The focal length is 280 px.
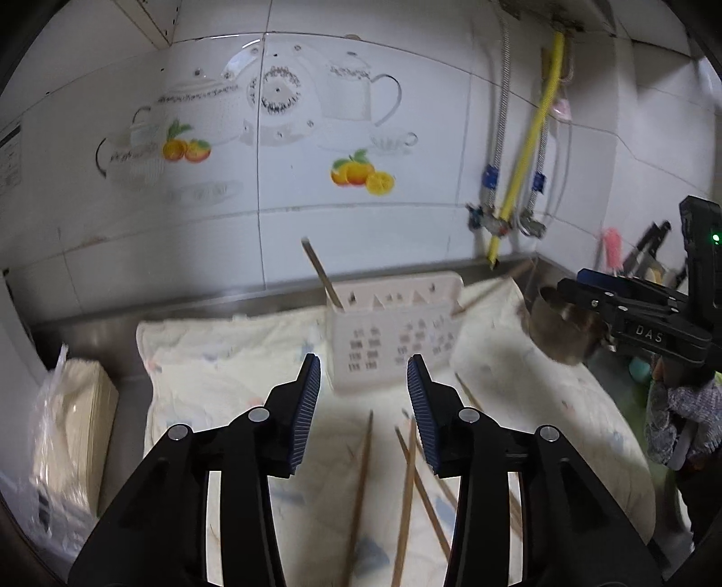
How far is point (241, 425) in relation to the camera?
0.226 feet

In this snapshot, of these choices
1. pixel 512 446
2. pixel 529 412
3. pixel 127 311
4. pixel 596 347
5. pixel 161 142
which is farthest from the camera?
pixel 596 347

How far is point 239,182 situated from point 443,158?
31.5 cm

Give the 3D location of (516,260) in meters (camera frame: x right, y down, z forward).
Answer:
(0.356, -0.074, 0.578)

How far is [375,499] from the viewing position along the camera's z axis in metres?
0.238

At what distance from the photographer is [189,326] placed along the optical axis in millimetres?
322

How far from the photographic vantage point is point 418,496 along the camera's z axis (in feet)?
0.794

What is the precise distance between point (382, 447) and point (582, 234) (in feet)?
2.044

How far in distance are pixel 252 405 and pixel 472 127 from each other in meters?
0.556

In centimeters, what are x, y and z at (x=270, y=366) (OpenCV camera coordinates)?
(-13.8, 11.1, 38.8)

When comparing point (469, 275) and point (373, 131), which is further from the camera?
point (469, 275)

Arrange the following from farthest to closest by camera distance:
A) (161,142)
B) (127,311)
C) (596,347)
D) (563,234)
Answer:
(563,234) > (596,347) > (127,311) > (161,142)

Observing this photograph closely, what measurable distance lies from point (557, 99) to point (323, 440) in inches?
30.55

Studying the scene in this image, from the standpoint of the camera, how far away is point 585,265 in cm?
50.7

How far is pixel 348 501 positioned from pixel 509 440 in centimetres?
25.3

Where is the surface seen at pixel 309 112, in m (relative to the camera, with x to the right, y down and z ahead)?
(-0.069, -0.229, 0.299)

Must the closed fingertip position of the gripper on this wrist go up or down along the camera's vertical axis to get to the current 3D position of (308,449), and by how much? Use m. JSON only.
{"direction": "down", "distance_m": 0.152}

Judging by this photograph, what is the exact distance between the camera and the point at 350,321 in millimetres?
305

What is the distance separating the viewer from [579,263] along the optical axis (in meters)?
0.520

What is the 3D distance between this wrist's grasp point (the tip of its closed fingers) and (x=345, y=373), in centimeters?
23.1

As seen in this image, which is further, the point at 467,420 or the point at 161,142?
the point at 161,142

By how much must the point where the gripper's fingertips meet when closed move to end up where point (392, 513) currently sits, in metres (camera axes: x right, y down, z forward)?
(0.031, 0.199, 0.093)

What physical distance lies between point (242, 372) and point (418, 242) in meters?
0.356

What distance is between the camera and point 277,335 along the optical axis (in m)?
0.384

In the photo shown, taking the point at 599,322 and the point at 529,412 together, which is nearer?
the point at 529,412

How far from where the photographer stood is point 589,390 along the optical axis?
0.361m

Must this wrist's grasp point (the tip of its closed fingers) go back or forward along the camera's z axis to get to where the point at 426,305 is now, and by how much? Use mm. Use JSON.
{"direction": "forward", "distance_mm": 192}
